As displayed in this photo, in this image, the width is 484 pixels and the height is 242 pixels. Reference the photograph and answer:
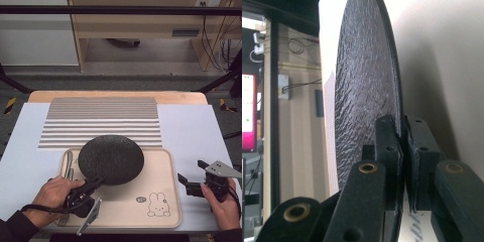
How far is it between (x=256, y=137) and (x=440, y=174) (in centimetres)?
182.7

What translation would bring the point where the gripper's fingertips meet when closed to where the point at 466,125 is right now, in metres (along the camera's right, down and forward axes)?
(0.055, -0.004, 0.034)

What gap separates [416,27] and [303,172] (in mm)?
1392

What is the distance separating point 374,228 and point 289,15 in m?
1.509

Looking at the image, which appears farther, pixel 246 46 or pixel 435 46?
pixel 246 46

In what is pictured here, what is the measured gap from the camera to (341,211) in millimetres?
55

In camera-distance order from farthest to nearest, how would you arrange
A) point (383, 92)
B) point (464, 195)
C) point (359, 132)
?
point (359, 132) → point (383, 92) → point (464, 195)

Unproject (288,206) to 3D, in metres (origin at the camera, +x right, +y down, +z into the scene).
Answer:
(-0.020, 0.023, 0.061)

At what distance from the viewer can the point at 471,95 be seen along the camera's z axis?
0.144 meters

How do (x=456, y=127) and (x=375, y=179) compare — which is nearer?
(x=375, y=179)

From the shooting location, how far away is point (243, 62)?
70.81 inches

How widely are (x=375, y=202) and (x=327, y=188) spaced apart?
1.518 m

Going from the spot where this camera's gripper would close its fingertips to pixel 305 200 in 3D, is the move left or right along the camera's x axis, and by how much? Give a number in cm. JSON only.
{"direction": "left", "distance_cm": 3.3}

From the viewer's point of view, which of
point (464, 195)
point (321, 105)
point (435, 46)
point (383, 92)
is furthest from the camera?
point (321, 105)

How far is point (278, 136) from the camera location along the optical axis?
3.824 feet

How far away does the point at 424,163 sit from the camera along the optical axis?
77 millimetres

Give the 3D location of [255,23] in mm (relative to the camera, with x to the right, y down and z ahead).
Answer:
(-783, -713, 1642)

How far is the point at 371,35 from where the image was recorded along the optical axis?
6.31 inches

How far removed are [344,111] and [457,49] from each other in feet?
0.408

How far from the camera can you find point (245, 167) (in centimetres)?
167.6

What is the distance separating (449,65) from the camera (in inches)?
6.38

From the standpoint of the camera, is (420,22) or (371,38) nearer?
(371,38)

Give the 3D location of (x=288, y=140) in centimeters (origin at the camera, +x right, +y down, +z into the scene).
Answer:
(-48.3, 12.9, 146.7)

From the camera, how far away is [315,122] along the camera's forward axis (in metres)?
1.579

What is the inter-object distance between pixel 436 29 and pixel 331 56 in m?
0.320

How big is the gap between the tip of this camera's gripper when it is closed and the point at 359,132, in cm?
8.6

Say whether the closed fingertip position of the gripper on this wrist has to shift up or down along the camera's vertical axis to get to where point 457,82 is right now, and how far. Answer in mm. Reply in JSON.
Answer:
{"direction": "up", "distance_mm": 35}
